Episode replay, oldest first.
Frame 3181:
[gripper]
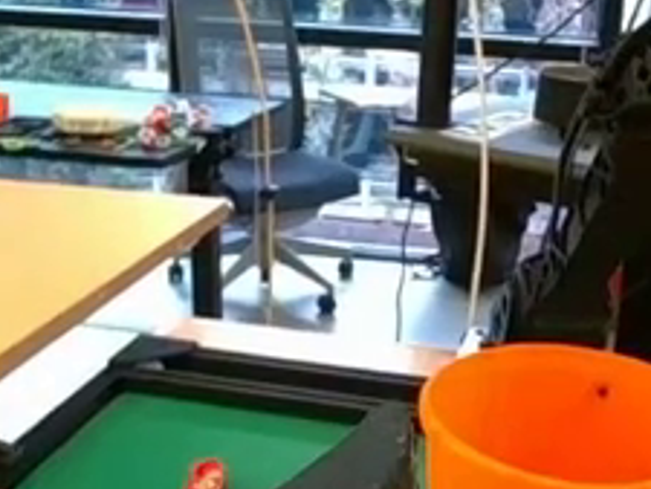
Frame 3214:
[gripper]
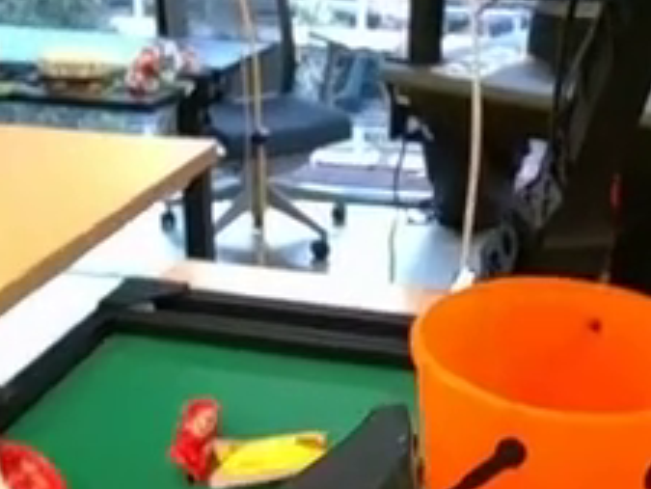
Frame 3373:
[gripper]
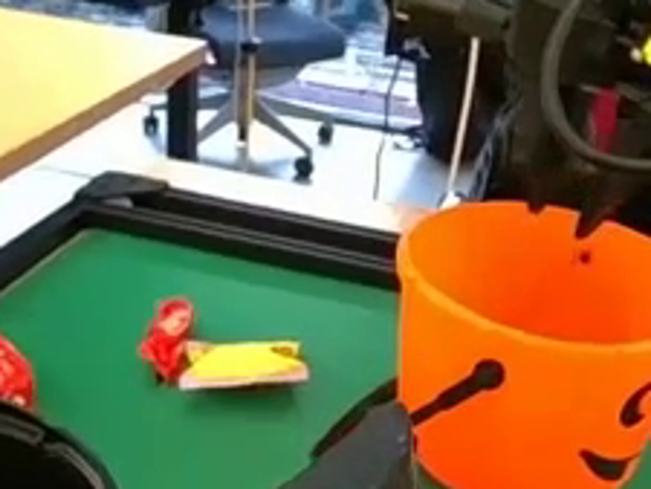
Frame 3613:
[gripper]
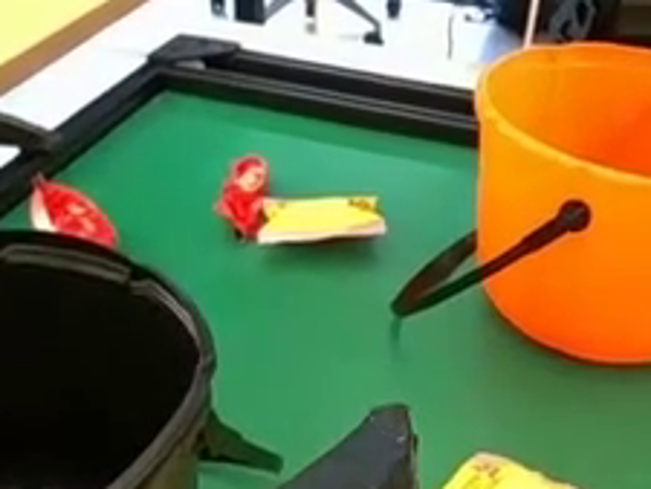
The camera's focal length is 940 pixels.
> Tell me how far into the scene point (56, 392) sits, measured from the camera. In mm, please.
~407 millimeters
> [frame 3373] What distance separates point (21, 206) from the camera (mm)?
~826 millimeters
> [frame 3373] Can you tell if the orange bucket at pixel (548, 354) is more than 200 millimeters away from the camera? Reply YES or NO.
YES
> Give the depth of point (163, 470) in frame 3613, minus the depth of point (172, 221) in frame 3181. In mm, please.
-977 millimeters
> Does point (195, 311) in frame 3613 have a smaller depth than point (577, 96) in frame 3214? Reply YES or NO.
YES
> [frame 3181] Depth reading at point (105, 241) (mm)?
~1167 millimeters
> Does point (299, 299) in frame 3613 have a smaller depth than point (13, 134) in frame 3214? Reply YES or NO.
YES
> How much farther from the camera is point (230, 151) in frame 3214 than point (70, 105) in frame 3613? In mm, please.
2035 millimeters
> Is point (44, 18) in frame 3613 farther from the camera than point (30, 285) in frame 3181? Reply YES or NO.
NO
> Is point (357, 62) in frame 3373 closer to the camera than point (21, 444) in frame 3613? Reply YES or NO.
NO
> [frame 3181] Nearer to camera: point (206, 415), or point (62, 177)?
Point (206, 415)
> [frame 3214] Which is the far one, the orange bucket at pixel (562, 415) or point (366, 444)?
The orange bucket at pixel (562, 415)
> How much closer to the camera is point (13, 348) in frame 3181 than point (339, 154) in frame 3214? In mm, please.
2702 millimeters
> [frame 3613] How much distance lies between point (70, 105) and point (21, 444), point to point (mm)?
~390 millimeters
